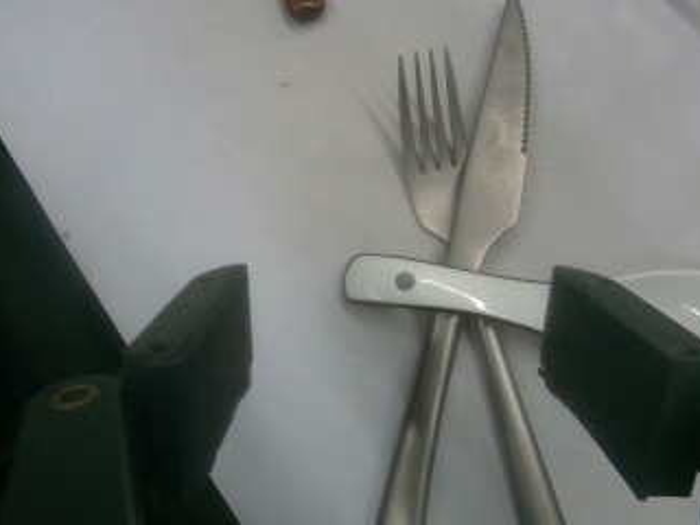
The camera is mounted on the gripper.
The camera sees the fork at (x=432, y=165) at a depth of 17.2 centimeters.
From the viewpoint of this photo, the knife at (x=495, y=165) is 16.3 centimeters away.
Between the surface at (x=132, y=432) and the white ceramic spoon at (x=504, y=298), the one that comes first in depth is the surface at (x=132, y=432).
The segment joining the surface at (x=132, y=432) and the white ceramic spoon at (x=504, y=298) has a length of 11.5 centimeters.
